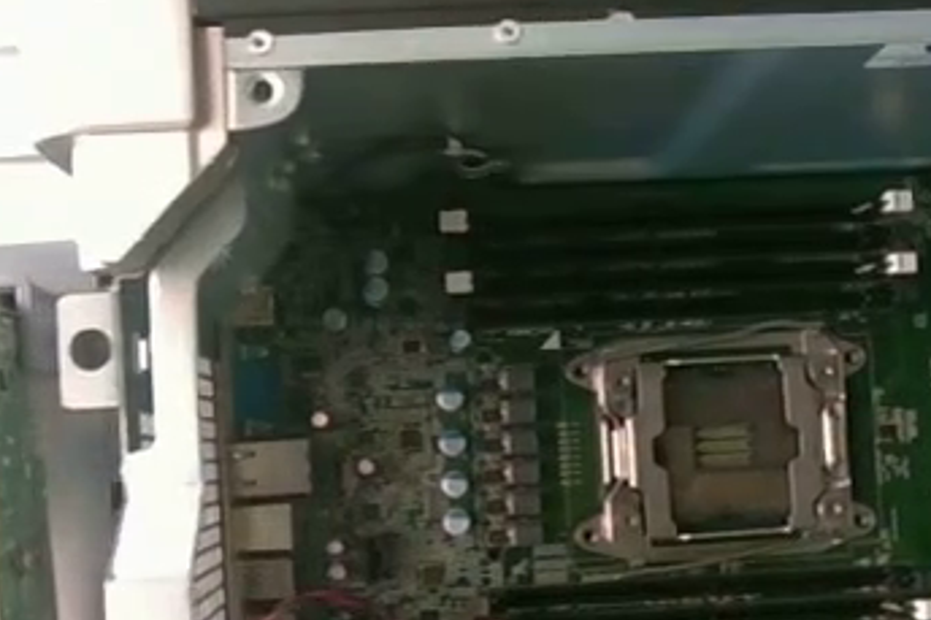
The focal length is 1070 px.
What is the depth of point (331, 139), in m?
0.29
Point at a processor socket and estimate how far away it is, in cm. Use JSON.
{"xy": [723, 429], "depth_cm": 36.0}
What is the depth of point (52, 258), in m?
0.38
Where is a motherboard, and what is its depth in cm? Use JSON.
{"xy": [623, 477], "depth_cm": 35.7}
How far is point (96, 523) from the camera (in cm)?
37.3
